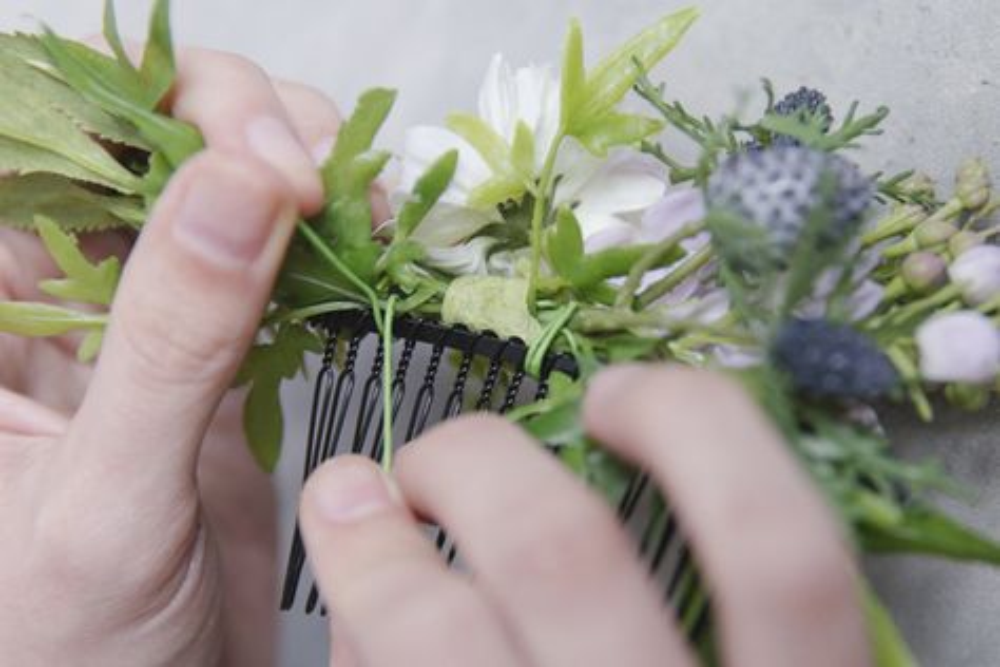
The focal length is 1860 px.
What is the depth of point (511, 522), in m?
0.214
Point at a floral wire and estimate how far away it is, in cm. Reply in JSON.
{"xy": [387, 387], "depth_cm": 27.4}
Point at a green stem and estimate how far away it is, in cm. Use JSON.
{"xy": [541, 218], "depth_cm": 27.8}
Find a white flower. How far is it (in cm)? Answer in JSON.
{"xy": [574, 169], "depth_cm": 29.1}
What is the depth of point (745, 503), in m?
0.198
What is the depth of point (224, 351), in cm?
26.6
